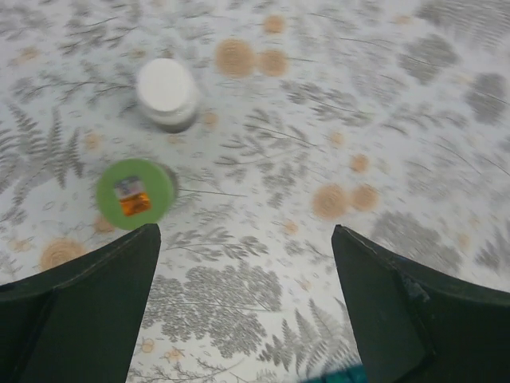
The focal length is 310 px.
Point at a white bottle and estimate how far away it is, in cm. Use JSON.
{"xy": [168, 91], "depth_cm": 22.3}
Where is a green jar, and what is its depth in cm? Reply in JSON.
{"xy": [134, 194], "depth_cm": 20.9}
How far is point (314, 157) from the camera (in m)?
0.334
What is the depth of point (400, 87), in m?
0.343
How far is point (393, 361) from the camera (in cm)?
8.7
